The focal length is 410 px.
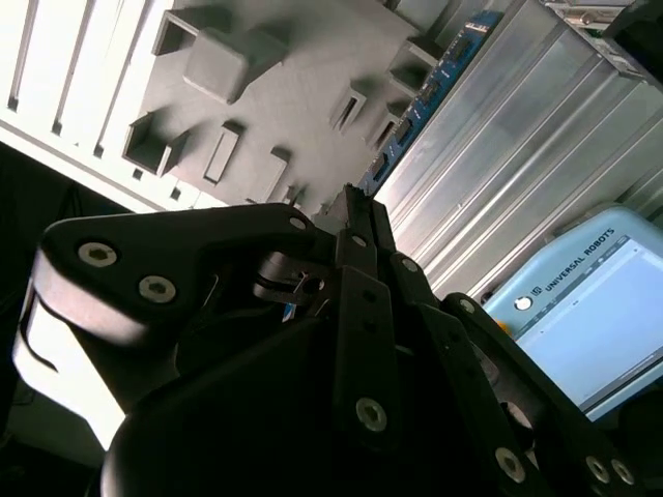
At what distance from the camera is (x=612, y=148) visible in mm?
358

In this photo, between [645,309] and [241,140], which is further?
[645,309]

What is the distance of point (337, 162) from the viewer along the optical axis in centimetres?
37.3

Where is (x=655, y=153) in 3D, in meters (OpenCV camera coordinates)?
(0.287, -0.081, 0.358)

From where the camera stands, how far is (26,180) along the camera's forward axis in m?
1.237

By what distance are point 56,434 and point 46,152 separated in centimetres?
198.7

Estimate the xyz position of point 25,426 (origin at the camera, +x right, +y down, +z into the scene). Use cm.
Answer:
(-136.7, 81.3, 182.0)

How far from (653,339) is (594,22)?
36.6 centimetres

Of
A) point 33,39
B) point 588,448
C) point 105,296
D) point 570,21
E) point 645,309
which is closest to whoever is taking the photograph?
point 105,296

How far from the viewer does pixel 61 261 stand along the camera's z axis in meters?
0.069

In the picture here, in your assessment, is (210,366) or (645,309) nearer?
(210,366)

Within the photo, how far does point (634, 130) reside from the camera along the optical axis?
34.9cm

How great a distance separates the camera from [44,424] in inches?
71.10

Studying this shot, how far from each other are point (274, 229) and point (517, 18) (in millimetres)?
310

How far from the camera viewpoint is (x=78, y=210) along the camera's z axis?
1.284 m

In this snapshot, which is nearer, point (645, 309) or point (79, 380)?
point (79, 380)

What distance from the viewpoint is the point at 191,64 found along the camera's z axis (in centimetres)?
20.5

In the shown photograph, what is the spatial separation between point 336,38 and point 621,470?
31.9cm

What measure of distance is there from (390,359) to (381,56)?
0.984 ft

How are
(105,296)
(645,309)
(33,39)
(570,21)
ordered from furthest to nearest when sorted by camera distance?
(645,309) > (33,39) > (570,21) > (105,296)

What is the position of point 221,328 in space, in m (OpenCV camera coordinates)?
(-0.026, 0.020, 0.098)

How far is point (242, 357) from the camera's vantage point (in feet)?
0.242

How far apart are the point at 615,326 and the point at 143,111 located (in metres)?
0.518
